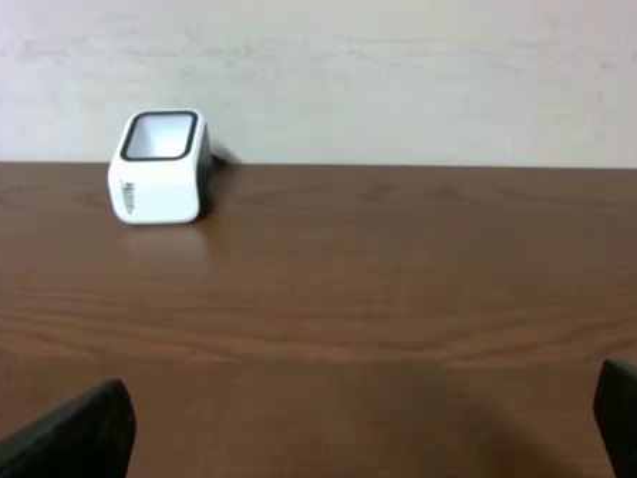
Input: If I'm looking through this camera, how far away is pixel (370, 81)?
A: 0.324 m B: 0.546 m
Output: B
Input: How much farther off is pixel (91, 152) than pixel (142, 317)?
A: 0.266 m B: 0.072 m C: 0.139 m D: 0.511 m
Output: A
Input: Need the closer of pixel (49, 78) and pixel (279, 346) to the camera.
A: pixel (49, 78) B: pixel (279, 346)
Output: B
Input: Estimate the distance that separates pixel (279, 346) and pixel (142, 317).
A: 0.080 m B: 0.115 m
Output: B
